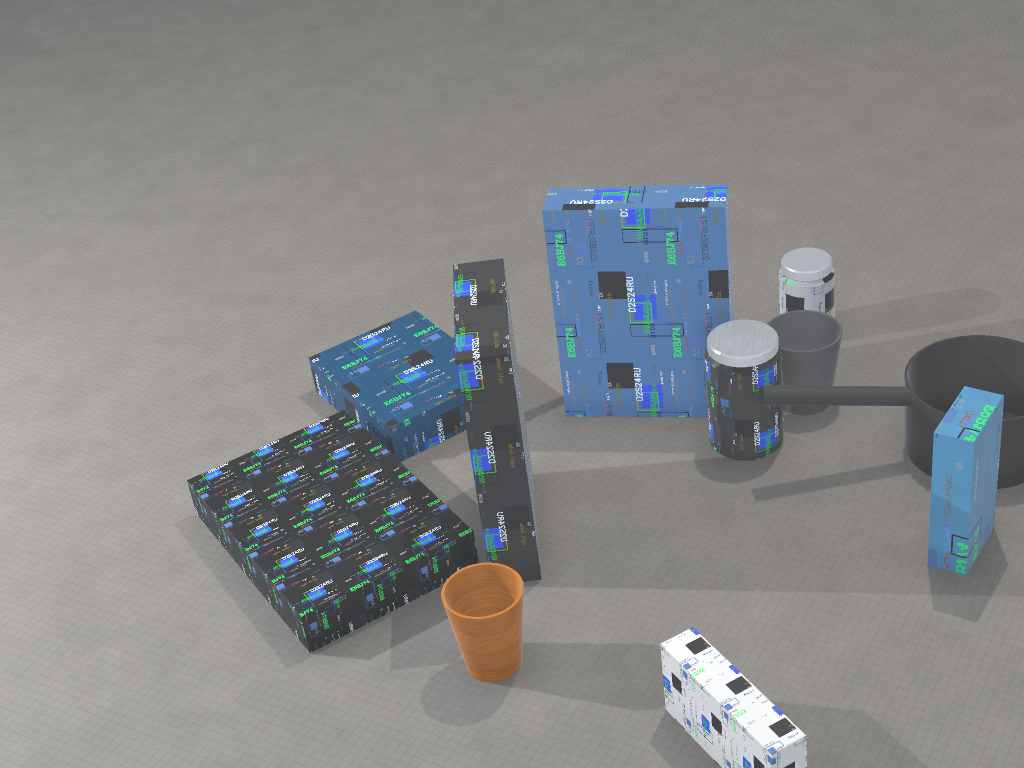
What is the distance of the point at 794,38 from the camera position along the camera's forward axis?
2.813 metres

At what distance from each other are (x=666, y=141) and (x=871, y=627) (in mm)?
1154

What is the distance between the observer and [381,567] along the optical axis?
1.657 meters

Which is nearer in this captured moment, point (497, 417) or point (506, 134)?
point (497, 417)

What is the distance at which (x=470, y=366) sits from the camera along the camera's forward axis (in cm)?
153.2

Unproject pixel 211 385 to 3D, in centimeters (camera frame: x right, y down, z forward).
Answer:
(-40.1, 0.2, 208.6)

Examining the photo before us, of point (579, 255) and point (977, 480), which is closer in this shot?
point (977, 480)

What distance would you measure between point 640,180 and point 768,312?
17.27 inches

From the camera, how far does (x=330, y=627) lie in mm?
1637

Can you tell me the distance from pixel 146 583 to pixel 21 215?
1036mm

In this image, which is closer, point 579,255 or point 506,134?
point 579,255

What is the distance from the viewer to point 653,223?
1758 millimetres

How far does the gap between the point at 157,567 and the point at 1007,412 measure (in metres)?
1.002

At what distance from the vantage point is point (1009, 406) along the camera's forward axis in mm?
1841

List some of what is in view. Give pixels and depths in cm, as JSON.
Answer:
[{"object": "jar", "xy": [737, 387], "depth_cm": 175.7}, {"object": "pot", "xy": [938, 389], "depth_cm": 184.3}]

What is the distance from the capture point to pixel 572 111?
2666mm

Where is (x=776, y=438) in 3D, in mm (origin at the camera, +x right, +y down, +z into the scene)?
(306, 63, 1813)

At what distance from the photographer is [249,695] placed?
1597 mm
